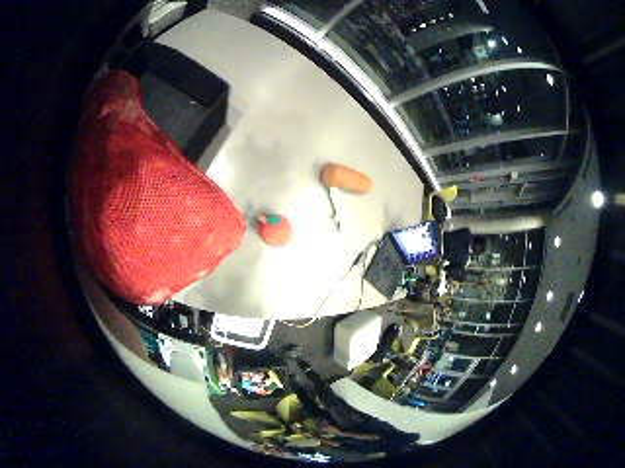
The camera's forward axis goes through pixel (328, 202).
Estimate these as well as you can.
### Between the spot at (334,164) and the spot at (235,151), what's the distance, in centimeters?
28 cm.

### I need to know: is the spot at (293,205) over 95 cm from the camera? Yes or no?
No.

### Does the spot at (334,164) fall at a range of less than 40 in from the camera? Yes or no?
Yes.

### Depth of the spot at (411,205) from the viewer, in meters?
0.95 m.

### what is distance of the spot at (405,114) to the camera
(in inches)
80 in.

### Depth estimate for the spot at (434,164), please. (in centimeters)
278 cm.

